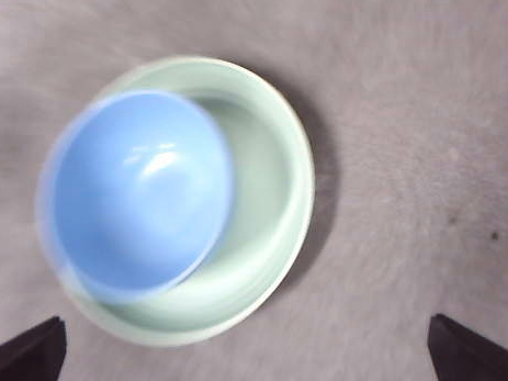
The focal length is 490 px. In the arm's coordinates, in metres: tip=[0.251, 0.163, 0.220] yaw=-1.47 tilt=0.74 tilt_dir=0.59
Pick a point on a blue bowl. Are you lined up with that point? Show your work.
Blue bowl: at (136, 187)
Spot straight below the gripper: (375, 344)
Offset right in the picture ≈ -0.161 m
Offset up in the picture ≈ 0.109 m
Picture right, in the arm's axes = (cos(yaw), sin(yaw)) = (cos(-1.47), sin(-1.47)) = (0.101, -0.995)
Picture up, in the arm's axes = (-sin(yaw), cos(yaw)) = (0.995, 0.101)
Move = offset right · picture right + offset up · picture up = -0.161 · (0.101, -0.995) + 0.109 · (0.995, 0.101) = (0.092, 0.171) m
Target = tip + move = (0.251, 0.163) + (0.092, 0.171) = (0.343, 0.334) m
Length of the move = √(0.092² + 0.171²) = 0.194 m
Lined up (within 0.02 m)? 0.194 ≥ 0.02, so no
